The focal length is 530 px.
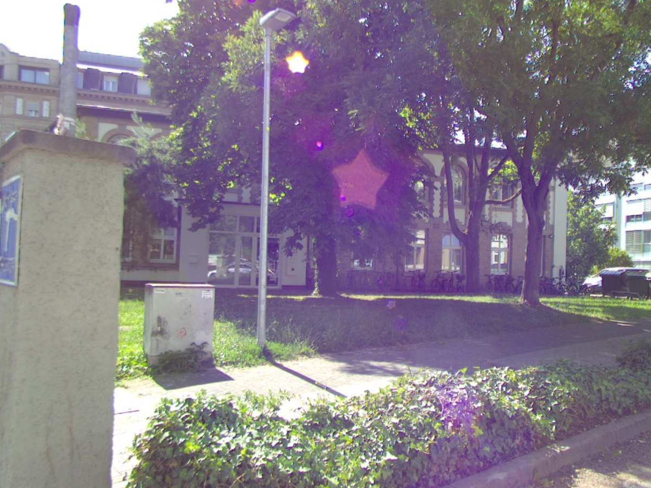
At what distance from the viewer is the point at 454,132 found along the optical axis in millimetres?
7617

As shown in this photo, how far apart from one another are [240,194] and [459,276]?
11.5 meters

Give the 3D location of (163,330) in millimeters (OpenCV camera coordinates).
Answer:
(-1960, 1011, 6682)

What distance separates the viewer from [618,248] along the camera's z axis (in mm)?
50169

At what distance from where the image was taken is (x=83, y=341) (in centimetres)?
761

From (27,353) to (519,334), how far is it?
806cm

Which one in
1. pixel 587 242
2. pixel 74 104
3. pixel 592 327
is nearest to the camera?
pixel 74 104

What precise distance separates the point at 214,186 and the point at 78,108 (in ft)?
60.6

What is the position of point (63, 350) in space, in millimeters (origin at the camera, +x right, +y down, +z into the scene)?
(-3295, 1300, 7006)

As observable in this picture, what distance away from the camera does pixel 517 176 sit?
514 inches

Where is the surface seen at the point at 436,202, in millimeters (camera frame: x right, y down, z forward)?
(5939, -2152, 28210)

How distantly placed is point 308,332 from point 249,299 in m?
8.50

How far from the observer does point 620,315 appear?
13926mm

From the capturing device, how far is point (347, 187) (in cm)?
1330

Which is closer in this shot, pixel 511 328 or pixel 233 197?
pixel 511 328

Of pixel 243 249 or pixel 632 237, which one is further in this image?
pixel 632 237

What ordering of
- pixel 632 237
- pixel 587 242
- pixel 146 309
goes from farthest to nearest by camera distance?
1. pixel 632 237
2. pixel 587 242
3. pixel 146 309

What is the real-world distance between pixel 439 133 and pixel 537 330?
16.9ft

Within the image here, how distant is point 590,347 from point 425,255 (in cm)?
1982

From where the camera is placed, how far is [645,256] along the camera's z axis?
51458 millimetres

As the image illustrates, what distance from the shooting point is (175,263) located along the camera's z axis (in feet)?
84.6

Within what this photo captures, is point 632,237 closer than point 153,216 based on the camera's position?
No

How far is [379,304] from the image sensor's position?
15453 millimetres
